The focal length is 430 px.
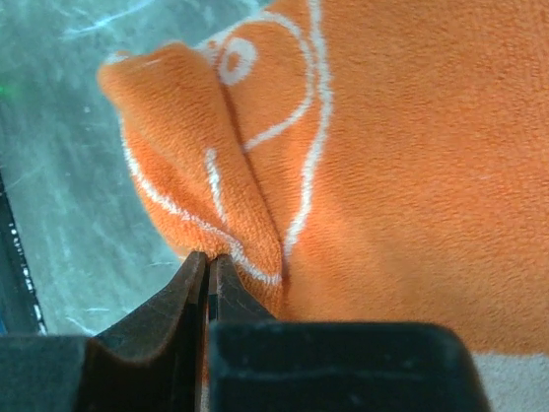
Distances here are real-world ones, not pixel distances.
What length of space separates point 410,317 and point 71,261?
0.215 m

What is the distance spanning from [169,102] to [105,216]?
0.121 meters

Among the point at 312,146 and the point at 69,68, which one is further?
the point at 69,68

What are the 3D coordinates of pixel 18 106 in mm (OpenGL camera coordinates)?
(-176, 68, -276)

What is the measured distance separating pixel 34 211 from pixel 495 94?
0.919ft

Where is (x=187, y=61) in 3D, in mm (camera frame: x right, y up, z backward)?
(-32, 52, -153)

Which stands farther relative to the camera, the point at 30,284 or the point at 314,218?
the point at 30,284

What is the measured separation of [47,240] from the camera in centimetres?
27.6

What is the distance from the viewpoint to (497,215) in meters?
0.118

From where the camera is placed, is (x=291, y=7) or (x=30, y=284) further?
(x=30, y=284)

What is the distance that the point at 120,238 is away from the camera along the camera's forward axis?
0.236 meters

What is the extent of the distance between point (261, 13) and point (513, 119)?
0.285 ft

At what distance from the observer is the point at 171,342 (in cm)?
7.1

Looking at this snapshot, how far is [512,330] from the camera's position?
0.122 meters

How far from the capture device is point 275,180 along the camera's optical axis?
0.493 feet

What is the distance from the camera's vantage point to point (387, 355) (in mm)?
34

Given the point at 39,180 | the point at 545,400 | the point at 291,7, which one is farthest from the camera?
the point at 39,180

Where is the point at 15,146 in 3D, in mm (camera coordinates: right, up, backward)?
(-183, 42, -284)

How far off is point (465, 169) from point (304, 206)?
49 mm

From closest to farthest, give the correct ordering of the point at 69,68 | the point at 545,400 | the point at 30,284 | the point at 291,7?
the point at 545,400 → the point at 291,7 → the point at 69,68 → the point at 30,284

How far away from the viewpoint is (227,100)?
15.9cm

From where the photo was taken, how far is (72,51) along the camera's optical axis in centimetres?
23.9

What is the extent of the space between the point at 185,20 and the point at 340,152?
0.350ft
